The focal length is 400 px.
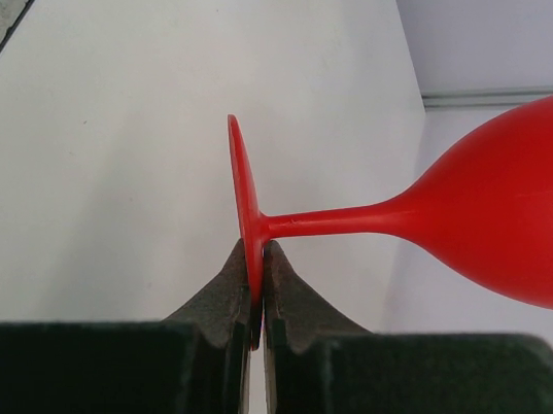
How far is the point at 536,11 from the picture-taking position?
2.138 ft

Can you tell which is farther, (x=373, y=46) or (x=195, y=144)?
(x=373, y=46)

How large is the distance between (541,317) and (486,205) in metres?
0.68

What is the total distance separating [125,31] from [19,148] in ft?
0.31

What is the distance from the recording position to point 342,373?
1.26 inches

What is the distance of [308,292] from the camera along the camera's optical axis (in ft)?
0.31

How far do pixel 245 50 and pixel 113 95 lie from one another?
0.14 m

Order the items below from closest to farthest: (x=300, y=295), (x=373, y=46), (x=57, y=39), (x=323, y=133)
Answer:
(x=300, y=295) < (x=57, y=39) < (x=323, y=133) < (x=373, y=46)

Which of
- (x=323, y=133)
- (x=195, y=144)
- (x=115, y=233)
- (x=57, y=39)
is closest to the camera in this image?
(x=57, y=39)

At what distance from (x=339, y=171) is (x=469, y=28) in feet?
1.40

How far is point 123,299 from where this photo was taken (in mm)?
254

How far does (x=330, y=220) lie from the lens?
13.2cm

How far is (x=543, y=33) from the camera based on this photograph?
68.2 cm

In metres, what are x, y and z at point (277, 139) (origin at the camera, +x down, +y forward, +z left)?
(-0.065, 0.388, -0.001)

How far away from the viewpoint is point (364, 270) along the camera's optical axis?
0.64 meters

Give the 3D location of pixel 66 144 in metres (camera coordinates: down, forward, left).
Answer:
(-0.034, 0.212, 0.113)

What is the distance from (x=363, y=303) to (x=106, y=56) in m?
0.54

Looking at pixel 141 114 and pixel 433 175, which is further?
pixel 141 114

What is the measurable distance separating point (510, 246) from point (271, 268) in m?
0.07

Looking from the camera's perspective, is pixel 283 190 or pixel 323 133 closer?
pixel 283 190

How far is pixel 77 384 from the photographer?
0.101 ft

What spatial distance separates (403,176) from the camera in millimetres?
774

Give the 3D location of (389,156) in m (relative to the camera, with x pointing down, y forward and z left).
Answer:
(-0.087, 0.686, -0.192)
